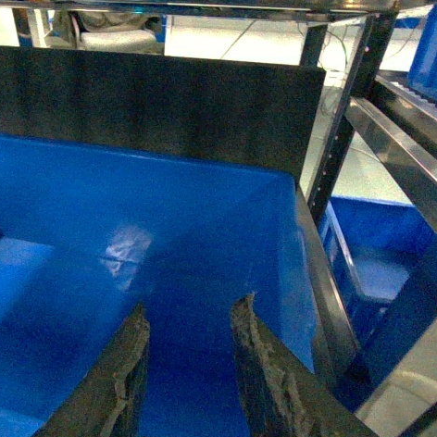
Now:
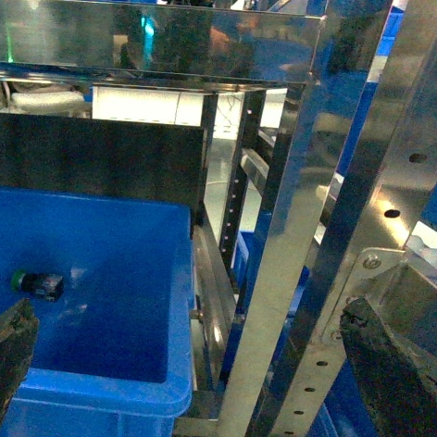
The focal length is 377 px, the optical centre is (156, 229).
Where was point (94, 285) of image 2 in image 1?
[165, 261]
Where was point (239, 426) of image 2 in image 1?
out of view
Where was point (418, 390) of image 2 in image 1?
on the gripper
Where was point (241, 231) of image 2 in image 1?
[332, 197]
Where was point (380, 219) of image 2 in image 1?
out of view
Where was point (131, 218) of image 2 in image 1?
[216, 186]
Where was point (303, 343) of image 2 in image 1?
out of view
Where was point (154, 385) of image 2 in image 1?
out of view
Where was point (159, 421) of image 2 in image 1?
out of view
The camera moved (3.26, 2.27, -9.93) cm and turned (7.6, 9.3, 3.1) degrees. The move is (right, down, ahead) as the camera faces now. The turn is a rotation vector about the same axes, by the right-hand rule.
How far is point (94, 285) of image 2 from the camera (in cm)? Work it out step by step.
In image 1: (165, 261)
Lens distortion: small
With the camera's turn undone = (165, 261) rotated by (-7.6, -9.3, -3.1) degrees = (106, 314)
Shift in y = 314 − 285 = 29 px
Pixels from centre = 314 − 229 = 85 px
Depth = (focal length × move down − pixels from centre × move ahead) / shift = (377 × 2.27 − 85 × (-9.93)) / 29 = (855.79 − (-844.05)) / 29 = 1699.84 / 29 = 58.6 cm
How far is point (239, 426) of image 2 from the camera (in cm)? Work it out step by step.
In image 1: out of view, so can't triangulate
Depth by eye ≈ 40.9 cm
